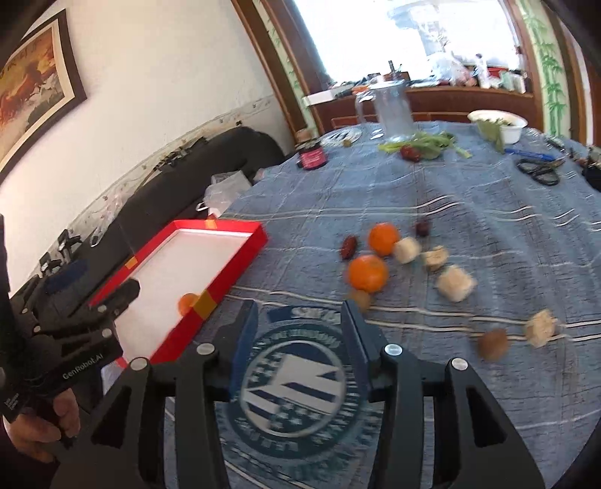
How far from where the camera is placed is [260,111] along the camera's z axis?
4.803 ft

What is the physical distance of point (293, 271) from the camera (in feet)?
0.84

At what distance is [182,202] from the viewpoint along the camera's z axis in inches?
41.12

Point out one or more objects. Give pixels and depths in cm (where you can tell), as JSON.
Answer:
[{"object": "black sofa", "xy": [226, 151], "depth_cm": 117.5}, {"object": "glass jug", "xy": [392, 109]}, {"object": "dark jar", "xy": [312, 155], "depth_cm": 46.5}, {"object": "white bowl", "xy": [494, 116]}]

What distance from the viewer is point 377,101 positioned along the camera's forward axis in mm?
389

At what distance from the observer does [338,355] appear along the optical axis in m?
0.16

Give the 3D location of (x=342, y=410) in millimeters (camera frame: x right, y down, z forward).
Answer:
(30, 109, 127)

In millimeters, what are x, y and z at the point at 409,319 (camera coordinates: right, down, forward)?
(89, 56, 162)

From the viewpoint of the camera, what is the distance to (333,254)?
10.02 inches

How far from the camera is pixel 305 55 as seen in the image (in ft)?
3.39

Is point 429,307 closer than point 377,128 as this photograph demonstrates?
Yes

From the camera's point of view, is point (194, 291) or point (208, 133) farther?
point (208, 133)

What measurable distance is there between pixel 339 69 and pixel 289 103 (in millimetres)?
417

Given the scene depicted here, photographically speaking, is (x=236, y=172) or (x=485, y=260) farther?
(x=236, y=172)

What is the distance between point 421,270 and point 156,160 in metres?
1.42

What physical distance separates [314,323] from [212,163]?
1177mm

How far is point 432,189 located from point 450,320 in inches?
6.93

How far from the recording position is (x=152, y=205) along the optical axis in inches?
37.86
